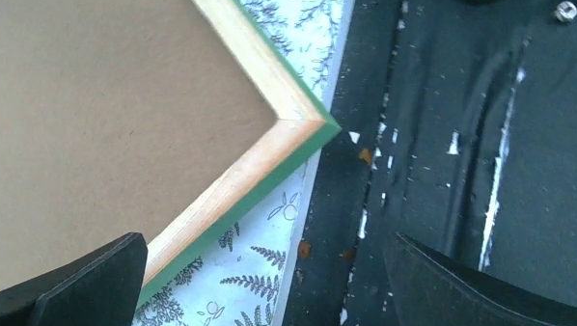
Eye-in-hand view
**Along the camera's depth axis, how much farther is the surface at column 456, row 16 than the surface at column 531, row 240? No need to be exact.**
31 millimetres

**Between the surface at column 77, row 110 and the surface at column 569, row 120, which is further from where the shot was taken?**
the surface at column 77, row 110

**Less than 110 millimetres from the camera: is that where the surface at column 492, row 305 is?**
yes

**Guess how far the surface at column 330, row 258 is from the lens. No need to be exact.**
220 millimetres

